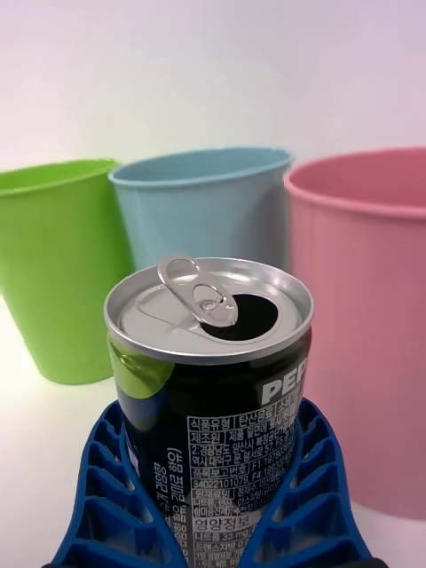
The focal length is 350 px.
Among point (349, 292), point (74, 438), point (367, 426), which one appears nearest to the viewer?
point (349, 292)

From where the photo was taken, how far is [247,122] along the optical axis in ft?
1.258

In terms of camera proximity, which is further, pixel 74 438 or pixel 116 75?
pixel 116 75

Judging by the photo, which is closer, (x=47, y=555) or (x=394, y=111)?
(x=47, y=555)

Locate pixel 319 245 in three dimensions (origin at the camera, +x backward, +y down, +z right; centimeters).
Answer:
(-18.6, -2.2, 5.9)

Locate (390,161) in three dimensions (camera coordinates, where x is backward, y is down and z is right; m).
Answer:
(-0.271, -0.099, 0.142)

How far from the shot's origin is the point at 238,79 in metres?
0.366

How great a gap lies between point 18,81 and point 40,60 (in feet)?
0.186

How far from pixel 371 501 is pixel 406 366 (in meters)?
0.128

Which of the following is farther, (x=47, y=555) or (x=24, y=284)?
(x=24, y=284)

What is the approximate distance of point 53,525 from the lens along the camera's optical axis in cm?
26.7

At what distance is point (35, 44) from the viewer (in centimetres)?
45.4

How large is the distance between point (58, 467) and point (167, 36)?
0.451 meters

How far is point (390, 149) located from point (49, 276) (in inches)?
12.55

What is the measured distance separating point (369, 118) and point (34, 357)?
0.444m

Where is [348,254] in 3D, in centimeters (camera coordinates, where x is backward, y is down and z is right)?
(-17.2, -1.6, 6.8)

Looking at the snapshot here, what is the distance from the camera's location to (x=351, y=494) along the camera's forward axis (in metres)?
0.254

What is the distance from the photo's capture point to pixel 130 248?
1.063 ft

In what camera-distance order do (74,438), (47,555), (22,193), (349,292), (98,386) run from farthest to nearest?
(98,386) > (74,438) > (22,193) > (47,555) > (349,292)

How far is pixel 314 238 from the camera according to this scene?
18.8cm

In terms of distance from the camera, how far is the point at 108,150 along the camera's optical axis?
0.482m

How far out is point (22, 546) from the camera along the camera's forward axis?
25.6 cm

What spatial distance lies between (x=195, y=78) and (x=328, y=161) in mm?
209
